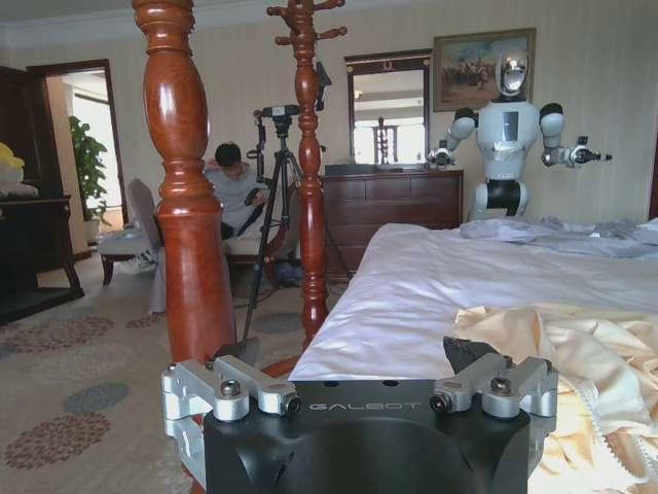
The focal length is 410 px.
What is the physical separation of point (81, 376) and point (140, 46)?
3.33m

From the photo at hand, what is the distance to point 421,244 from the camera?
1.36 m

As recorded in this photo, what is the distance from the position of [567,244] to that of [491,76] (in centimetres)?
274.6

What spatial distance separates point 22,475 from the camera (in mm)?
1224

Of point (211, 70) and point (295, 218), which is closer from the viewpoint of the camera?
point (295, 218)

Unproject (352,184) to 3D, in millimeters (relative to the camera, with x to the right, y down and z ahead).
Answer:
(167, -541, 3267)

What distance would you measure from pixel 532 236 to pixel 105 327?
2402 mm

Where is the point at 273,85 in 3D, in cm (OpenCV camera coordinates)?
(-52.8, -152.7, 371.9)

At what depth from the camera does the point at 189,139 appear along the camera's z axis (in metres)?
0.53

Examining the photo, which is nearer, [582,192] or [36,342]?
[36,342]

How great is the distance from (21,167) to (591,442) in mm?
3485

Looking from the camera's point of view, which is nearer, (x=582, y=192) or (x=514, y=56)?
(x=514, y=56)

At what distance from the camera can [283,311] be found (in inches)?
106.74

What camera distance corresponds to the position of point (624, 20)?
3153mm

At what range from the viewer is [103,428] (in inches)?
57.06

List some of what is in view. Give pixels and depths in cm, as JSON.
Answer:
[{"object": "shirt", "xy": [581, 360], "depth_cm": 37.9}]

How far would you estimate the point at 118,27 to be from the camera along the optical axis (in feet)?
12.62

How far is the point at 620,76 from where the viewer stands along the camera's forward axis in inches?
126.89
